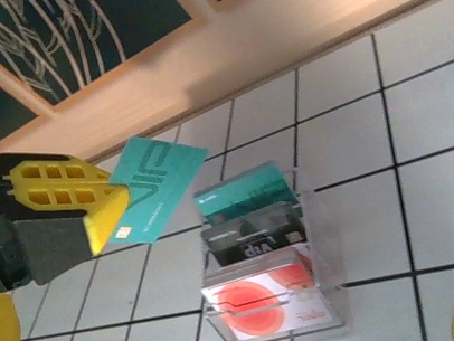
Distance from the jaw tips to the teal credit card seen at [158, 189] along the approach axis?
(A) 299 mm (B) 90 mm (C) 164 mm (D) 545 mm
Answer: C
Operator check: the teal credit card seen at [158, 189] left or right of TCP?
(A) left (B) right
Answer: A
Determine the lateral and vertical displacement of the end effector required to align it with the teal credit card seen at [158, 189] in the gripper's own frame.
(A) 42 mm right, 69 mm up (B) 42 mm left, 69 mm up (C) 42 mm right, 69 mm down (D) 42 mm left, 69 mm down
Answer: D
